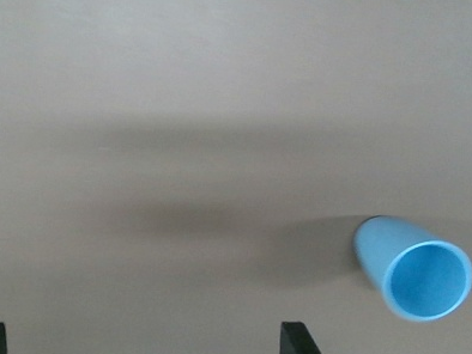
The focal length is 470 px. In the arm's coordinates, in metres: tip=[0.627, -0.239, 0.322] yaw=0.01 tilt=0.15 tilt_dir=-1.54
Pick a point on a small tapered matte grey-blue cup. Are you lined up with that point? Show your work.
Small tapered matte grey-blue cup: pixel (422, 272)
Spot straight below the gripper: (162, 142)
Offset right in the image ≈ 0.256 m
Offset up in the image ≈ -0.127 m
Image right, in the arm's axes = (cos(yaw), sin(yaw)) = (cos(0.01), sin(0.01)) = (1.000, 0.010)
Image up, in the arm's axes = (-sin(yaw), cos(yaw)) = (-0.010, 1.000)
Move = offset right × image right + offset up × image up = 0.256 × (1.000, 0.010) + (-0.127) × (-0.010, 1.000) = (0.257, -0.124) m
Goal = tip + move = (0.627, -0.239) + (0.257, -0.124) = (0.884, -0.363) m
Distance to move = √(0.257² + (-0.124)²) = 0.285 m
Lined up (within 0.02 m)? 0.285 ≥ 0.02, so no
